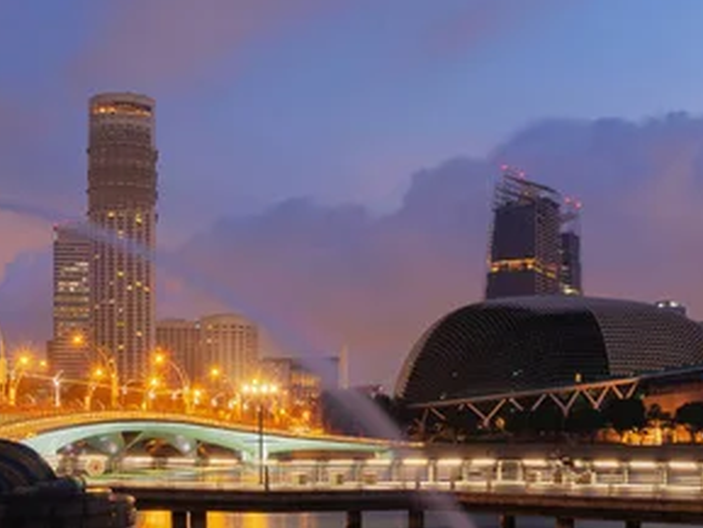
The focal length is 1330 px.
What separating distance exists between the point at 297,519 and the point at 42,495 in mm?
51607

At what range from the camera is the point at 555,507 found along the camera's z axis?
48.8m

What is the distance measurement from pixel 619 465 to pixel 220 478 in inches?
616

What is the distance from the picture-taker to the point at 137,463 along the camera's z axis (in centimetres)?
5792

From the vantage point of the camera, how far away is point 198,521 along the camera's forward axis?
5377 centimetres

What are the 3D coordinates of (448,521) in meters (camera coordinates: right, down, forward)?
(4.93, 13.06, 67.74)

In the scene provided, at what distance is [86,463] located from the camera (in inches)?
2186

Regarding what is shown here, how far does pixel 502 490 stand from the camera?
5038 centimetres

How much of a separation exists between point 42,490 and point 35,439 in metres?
44.8

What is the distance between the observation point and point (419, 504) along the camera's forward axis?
51791 millimetres

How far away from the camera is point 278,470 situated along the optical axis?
2104 inches

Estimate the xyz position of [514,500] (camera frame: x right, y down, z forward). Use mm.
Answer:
(6087, 8811, 49917)

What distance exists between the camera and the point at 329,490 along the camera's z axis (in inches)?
1975

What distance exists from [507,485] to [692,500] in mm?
7938

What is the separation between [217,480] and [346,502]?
574cm

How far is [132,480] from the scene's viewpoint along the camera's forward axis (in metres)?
52.6

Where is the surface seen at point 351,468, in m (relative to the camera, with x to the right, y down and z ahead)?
(0.00, 7.93, 51.91)

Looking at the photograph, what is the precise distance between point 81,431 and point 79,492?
50.4 metres
